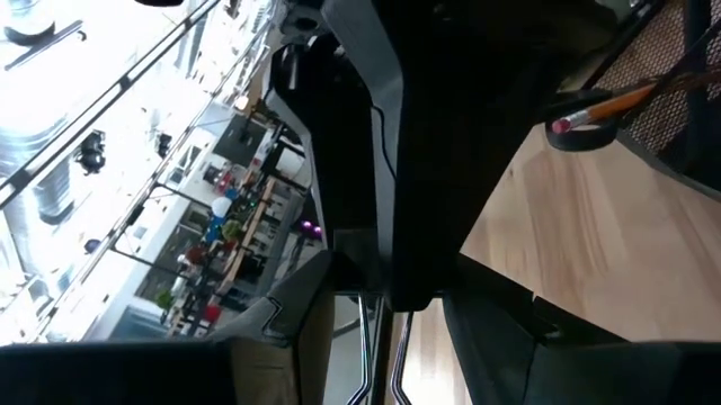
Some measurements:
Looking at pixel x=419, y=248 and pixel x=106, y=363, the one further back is pixel x=419, y=248.
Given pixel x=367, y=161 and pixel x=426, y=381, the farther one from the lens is pixel x=426, y=381.
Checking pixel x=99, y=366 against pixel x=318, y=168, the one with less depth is pixel x=99, y=366.
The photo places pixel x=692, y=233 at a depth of 0.246 m.
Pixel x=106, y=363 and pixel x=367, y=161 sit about 0.105 m from each other.
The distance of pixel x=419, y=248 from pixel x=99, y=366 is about 0.061 m.
